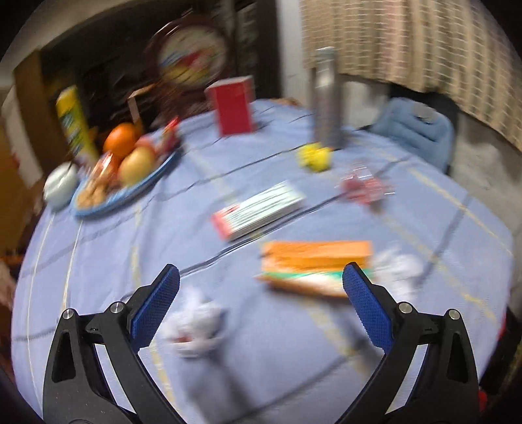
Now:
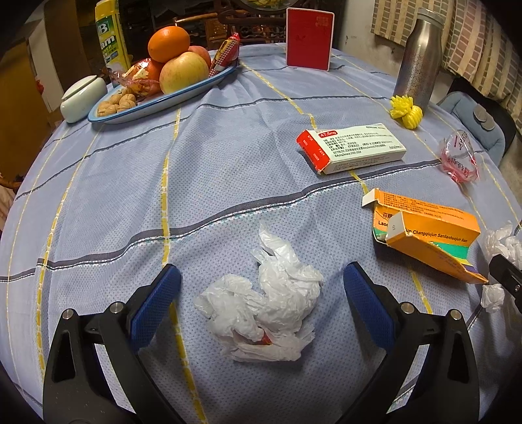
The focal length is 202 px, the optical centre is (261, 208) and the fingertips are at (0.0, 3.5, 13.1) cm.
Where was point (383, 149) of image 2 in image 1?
[277, 207]
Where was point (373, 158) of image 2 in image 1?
[270, 217]
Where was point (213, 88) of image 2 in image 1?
[163, 176]
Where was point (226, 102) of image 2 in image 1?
[172, 189]
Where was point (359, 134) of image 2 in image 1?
[258, 201]
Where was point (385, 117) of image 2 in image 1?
[295, 168]
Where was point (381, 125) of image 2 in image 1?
[284, 182]
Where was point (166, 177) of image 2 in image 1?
[136, 258]
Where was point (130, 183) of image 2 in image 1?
[113, 265]
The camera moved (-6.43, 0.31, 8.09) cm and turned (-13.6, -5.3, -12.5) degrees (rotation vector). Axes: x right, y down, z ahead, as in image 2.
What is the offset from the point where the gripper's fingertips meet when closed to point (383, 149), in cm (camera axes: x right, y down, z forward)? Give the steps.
Same point in image 1: (277, 207)
Lens distortion: too large to triangulate
Depth ≈ 15.5 cm
Right of the camera ≈ 11.3 cm
Down from the camera ≈ -5.5 cm
From the fingertips = (right, down, depth) − fingertips = (11.3, -5.5, 15.5) − (0.0, 3.5, 13.1) = (11.3, -9.0, 2.4) cm
Between the fingers? no
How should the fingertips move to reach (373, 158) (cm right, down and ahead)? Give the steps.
Same point in image 1: (270, 217)
Lens distortion: too large to triangulate
Depth ≈ 15.6 cm
Right of the camera ≈ 10.0 cm
Down from the camera ≈ -4.5 cm
From the fingertips = (right, down, depth) − fingertips = (10.0, -4.5, 15.6) − (0.0, 3.5, 13.1) = (10.0, -8.0, 2.5) cm
Between the fingers? no
